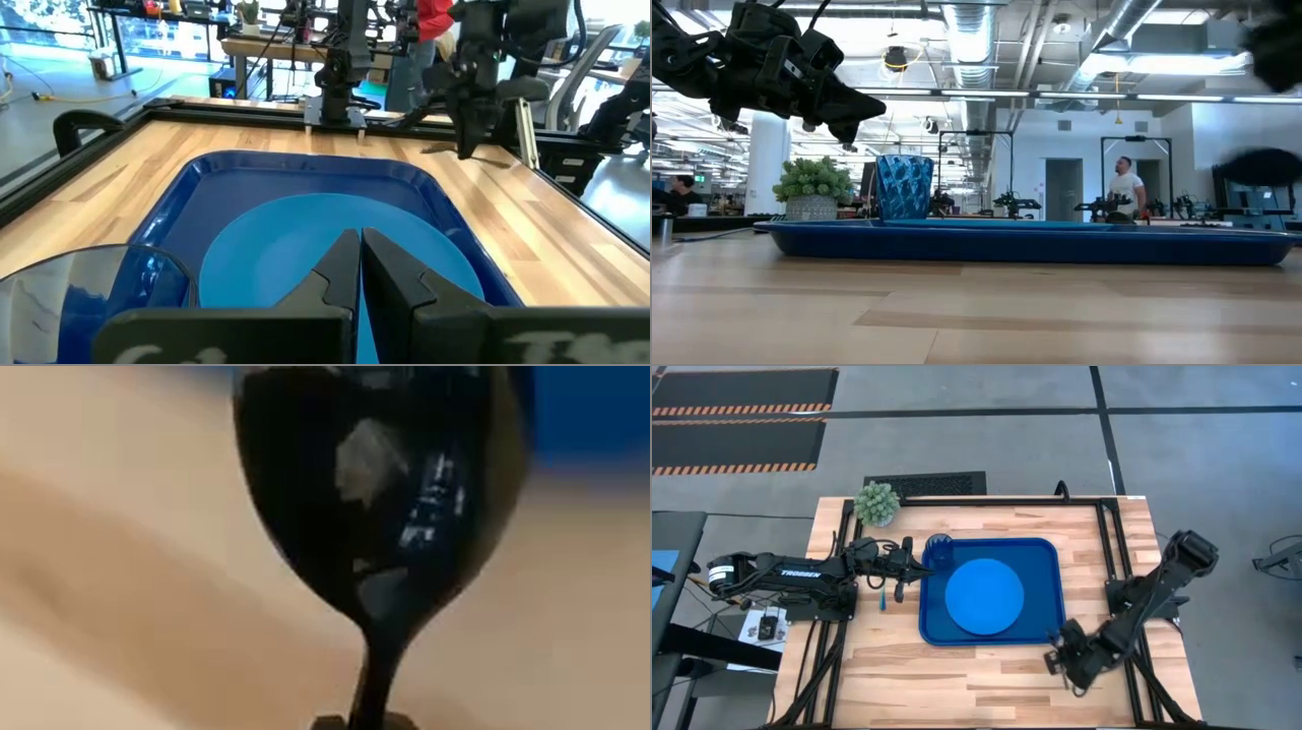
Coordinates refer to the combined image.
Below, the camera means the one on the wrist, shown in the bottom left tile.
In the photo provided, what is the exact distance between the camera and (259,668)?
6.72 inches

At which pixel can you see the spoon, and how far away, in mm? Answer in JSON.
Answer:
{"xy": [381, 420], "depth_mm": 89}

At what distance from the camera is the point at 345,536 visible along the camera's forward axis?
93mm

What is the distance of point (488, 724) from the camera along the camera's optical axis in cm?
15.6

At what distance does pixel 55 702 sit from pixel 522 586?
0.122 m

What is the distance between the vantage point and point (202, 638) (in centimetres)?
17.4

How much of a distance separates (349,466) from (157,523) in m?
0.093

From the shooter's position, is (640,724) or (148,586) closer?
(640,724)

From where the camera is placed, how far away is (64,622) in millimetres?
186

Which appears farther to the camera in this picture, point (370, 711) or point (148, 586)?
point (148, 586)

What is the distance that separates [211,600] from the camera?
17.2 cm

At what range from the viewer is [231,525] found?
16.8cm

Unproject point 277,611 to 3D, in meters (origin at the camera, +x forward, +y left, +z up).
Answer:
(0.168, 0.011, -0.015)

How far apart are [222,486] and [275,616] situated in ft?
0.103

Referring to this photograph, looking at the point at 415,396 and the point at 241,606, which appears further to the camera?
the point at 241,606

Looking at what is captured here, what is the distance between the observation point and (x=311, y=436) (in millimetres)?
92

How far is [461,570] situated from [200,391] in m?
0.095

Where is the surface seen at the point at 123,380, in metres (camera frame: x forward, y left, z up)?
(0.172, 0.046, 0.038)
